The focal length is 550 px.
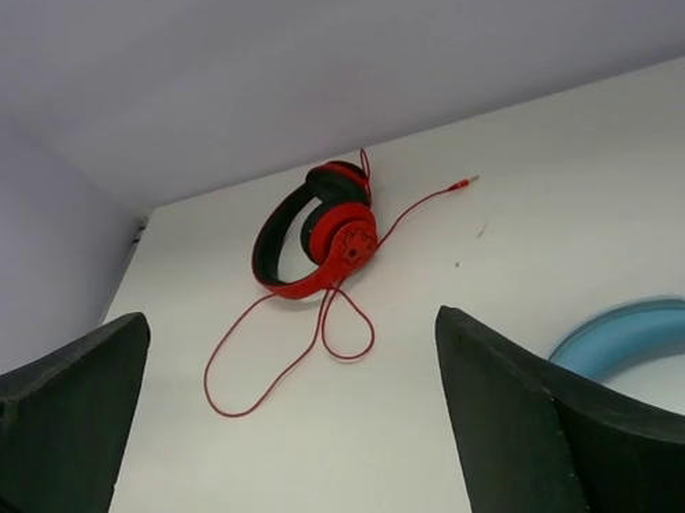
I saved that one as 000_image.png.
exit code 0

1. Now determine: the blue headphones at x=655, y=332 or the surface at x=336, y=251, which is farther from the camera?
the surface at x=336, y=251
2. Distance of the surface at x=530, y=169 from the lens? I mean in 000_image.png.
611 millimeters
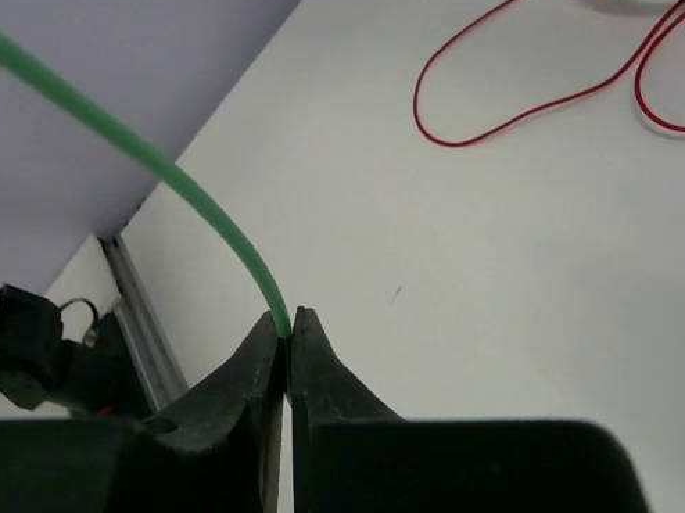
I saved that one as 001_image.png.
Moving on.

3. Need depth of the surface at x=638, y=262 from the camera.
296 millimeters
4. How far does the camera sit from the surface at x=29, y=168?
671 millimeters
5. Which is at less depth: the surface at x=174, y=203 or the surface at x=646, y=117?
the surface at x=646, y=117
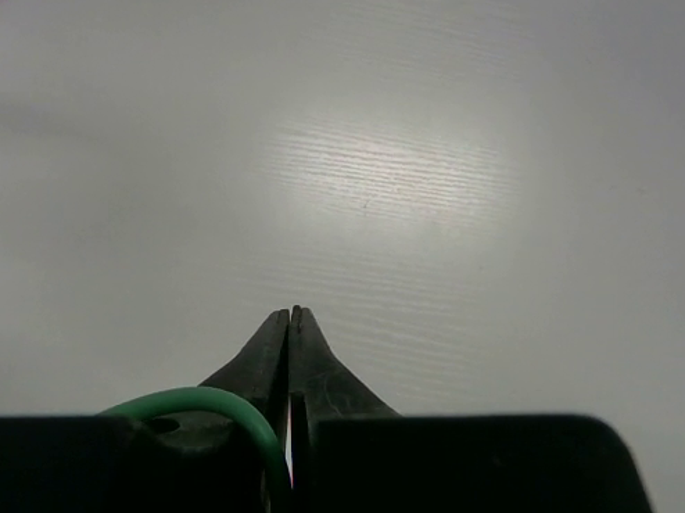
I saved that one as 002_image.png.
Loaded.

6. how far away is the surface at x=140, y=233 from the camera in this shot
326 millimeters
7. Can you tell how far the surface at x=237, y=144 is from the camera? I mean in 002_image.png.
338 millimeters
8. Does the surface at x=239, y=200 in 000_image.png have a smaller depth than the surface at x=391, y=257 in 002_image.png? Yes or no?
no
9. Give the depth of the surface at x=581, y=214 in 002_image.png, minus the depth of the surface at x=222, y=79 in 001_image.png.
-385 millimeters
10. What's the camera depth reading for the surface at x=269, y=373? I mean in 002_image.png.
98 millimeters
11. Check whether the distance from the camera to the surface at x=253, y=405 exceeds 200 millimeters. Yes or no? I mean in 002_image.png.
no
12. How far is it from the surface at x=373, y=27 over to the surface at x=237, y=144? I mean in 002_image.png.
119 millimeters
